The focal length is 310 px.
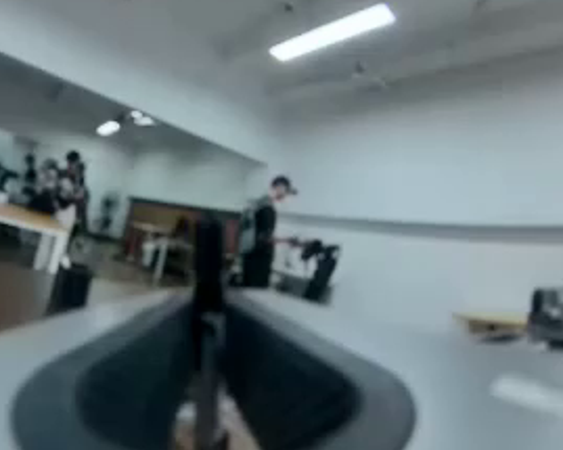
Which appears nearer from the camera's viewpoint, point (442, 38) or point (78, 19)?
point (78, 19)

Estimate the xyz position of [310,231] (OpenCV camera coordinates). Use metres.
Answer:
(0.377, 0.083, 4.225)

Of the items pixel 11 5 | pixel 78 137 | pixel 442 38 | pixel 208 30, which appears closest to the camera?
pixel 11 5

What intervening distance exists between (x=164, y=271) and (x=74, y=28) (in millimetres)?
4352

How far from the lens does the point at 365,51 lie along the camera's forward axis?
10.893 ft

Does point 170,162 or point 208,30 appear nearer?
point 208,30

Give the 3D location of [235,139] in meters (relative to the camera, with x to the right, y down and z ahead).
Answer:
(-0.582, -1.110, 4.000)

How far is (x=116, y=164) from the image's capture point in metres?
5.74

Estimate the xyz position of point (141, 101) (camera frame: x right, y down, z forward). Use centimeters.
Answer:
(-148.1, -128.8, 295.1)

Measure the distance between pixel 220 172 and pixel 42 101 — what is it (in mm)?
3716

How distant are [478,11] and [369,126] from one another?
1.74 m

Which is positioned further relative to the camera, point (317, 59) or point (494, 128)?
point (317, 59)

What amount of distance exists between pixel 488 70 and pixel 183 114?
133.68 inches

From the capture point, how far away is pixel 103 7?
2430mm

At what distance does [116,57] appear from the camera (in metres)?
2.65

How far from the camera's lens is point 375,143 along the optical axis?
3.69 meters

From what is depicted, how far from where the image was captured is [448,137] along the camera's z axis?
10.327 feet

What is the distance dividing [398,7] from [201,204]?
4.56m

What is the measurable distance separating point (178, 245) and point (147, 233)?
0.97 m

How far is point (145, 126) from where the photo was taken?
18.578ft

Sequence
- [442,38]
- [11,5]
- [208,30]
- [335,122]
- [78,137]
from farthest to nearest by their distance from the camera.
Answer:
[78,137], [335,122], [208,30], [442,38], [11,5]

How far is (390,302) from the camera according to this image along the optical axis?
3.45 meters

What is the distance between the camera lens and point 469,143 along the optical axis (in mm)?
3005
